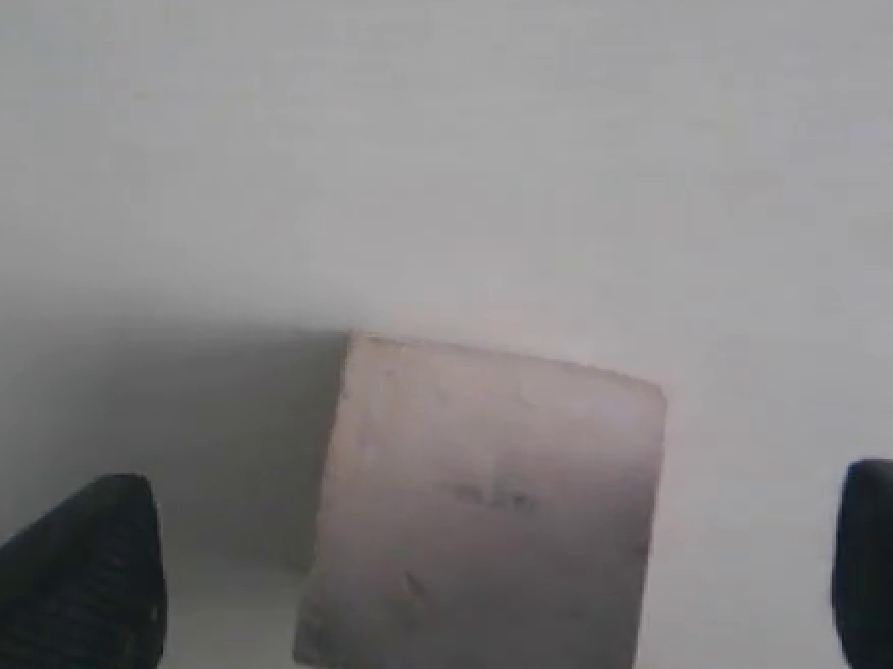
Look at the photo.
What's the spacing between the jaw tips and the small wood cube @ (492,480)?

0.3 inches.

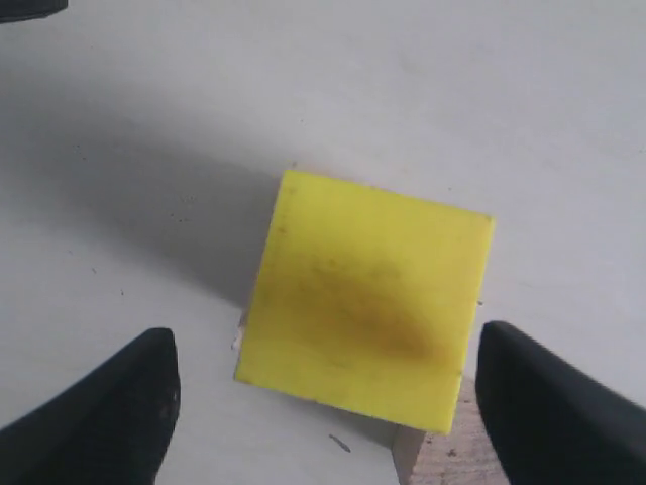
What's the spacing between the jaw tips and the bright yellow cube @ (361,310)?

0.8 inches.

